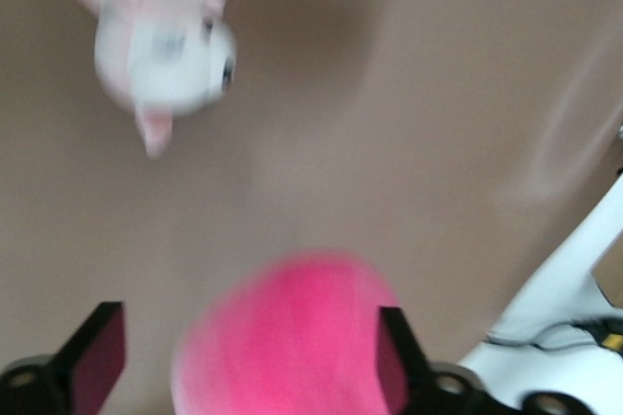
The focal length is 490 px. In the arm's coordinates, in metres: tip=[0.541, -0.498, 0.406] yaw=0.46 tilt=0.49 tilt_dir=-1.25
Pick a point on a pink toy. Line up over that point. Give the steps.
Pink toy: pixel (273, 378)
Going straight down, the gripper lands at: (297, 3)
Error right in the picture ≈ 0.006 m (measured parallel to the ground, though from here the point appears left of the landing spot)
Error up in the picture ≈ -0.032 m
Picture right, in the arm's axes = (cos(yaw), sin(yaw)) = (cos(0.46), sin(0.46)) = (0.896, 0.444)
Picture up, in the arm's axes = (-sin(yaw), cos(yaw)) = (-0.444, 0.896)
Move = error right * picture right + error up * picture up = 0.006 * (0.896, 0.444) + (-0.032) * (-0.444, 0.896) = (0.020, -0.026) m
Target = tip + move = (0.541, -0.498) + (0.020, -0.026) = (0.561, -0.524) m
Distance to move = sqrt(0.020^2 + (-0.026)^2) = 0.033 m
Lined up already (within 0.02 m)? 0.033 >= 0.02, so no
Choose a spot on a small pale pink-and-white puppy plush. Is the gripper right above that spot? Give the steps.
Small pale pink-and-white puppy plush: pixel (164, 42)
Going straight down, the gripper lands at: (297, 3)
Error right in the picture ≈ -0.099 m
Error up in the picture ≈ 0.009 m (measured parallel to the ground, though from here the point appears below the landing spot)
Picture right, in the arm's axes = (cos(yaw), sin(yaw)) = (cos(0.46), sin(0.46)) = (0.896, 0.444)
Picture up, in the arm's axes = (-sin(yaw), cos(yaw)) = (-0.444, 0.896)
Move = error right * picture right + error up * picture up = -0.099 * (0.896, 0.444) + 0.009 * (-0.444, 0.896) = (-0.093, -0.036) m
Target = tip + move = (0.541, -0.498) + (-0.093, -0.036) = (0.448, -0.534) m
Distance to move = sqrt((-0.093)^2 + (-0.036)^2) = 0.100 m
Lined up (within 0.02 m)? 0.100 >= 0.02, so no
